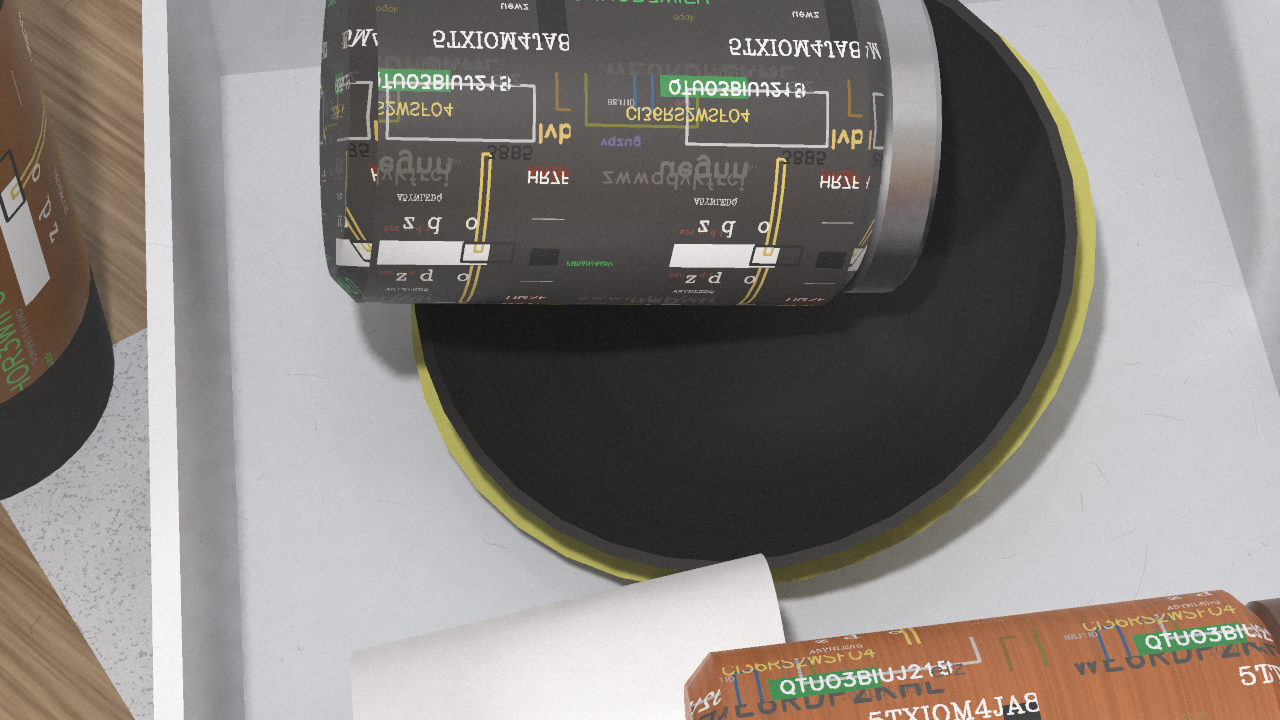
**Question:** For this image, determine the depth of the jar seen at (626,149). I need it in cm. Leave out the unit.
**Answer:** 66.6

**Question:** Along the camera's depth axis, how much farther is the surface at (670,391) than the surface at (190,484), in cm? Leave out the unit.
**Answer:** 10.6

**Question:** Guess how far the surface at (403,314) is from the lens. I need it in cm. Leave out the unit.
**Answer:** 79.8

**Question:** What's the depth of the surface at (1148,257) in this frame, in cm? Leave out the unit.
**Answer:** 80.6

**Question:** Camera distance of the surface at (1229,532), in cm? Leave out the unit.
**Answer:** 75.1

**Question:** How far off is the surface at (874,361) from whoever took this picture, in cm? Leave out the unit.
**Answer:** 74.5

**Question:** What's the spatial distance between the surface at (267,657) and the jar seen at (626,149), in cm? Leave out the unit.
**Answer:** 17.2

